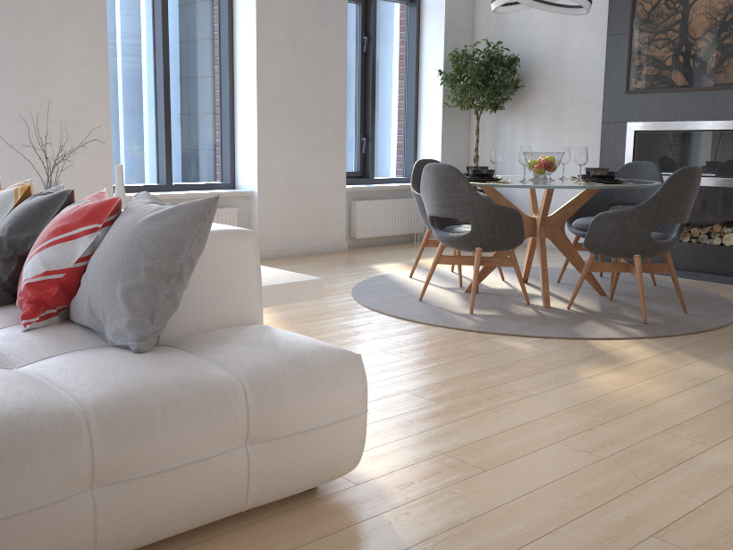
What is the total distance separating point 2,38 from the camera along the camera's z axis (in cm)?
519

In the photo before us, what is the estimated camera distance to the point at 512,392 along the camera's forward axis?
3.27 meters

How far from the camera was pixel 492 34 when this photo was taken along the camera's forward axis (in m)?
8.14

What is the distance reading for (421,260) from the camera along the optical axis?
6.95 metres

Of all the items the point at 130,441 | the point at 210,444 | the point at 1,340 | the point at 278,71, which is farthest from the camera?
the point at 278,71

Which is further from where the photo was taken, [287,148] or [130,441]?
[287,148]

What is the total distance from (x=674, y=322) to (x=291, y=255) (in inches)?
137

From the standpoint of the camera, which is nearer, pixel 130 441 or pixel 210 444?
pixel 130 441

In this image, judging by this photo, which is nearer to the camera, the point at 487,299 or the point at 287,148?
the point at 487,299

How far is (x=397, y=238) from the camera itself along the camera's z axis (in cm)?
813

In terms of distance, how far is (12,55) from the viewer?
207 inches

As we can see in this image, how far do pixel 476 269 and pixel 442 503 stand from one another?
8.70ft

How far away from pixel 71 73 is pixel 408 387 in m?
3.69

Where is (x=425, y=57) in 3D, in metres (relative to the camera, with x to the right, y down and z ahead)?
(0.61, -2.26, 8.25)

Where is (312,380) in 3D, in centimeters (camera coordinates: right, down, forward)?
(-15, 29, 214)

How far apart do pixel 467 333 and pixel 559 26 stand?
14.5 ft

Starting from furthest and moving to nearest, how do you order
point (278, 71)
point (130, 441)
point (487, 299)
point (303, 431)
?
point (278, 71) > point (487, 299) > point (303, 431) > point (130, 441)

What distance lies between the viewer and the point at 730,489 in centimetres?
237

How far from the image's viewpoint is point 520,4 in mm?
5430

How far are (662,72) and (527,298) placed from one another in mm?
2719

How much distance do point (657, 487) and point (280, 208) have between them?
4.97 m

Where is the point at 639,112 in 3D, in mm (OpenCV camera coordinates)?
(2290, -1365, 6721)

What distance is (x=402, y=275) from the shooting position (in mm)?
6072
